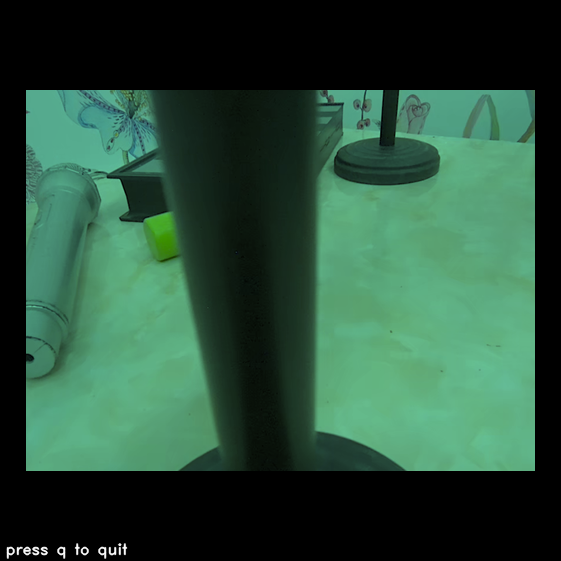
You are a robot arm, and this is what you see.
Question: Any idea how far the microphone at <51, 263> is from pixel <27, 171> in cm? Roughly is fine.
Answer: Looks like 28cm.

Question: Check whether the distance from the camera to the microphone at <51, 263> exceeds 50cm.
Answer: No

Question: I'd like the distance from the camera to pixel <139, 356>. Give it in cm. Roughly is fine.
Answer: Depth: 21cm.

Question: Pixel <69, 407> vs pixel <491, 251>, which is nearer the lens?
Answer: That's pixel <69, 407>.

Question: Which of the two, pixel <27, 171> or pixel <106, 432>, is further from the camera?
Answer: Pixel <27, 171> is further.

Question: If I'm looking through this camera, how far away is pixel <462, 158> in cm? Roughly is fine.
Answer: Approximately 46cm.

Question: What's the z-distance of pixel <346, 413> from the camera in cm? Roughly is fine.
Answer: Roughly 17cm from the viewpoint.

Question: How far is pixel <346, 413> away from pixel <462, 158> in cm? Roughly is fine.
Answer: roughly 38cm

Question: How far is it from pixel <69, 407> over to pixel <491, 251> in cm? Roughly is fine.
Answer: roughly 28cm

